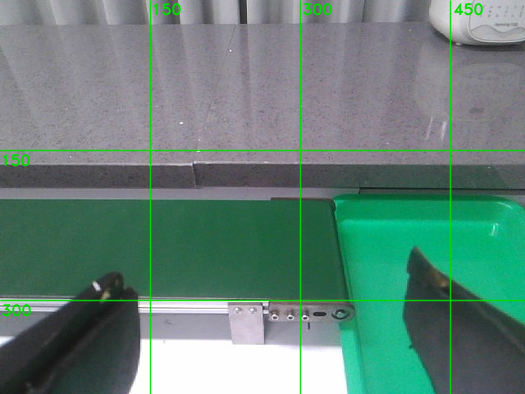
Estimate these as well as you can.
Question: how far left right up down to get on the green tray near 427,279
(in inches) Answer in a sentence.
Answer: Adjust 1.6 inches right and 0.5 inches up.

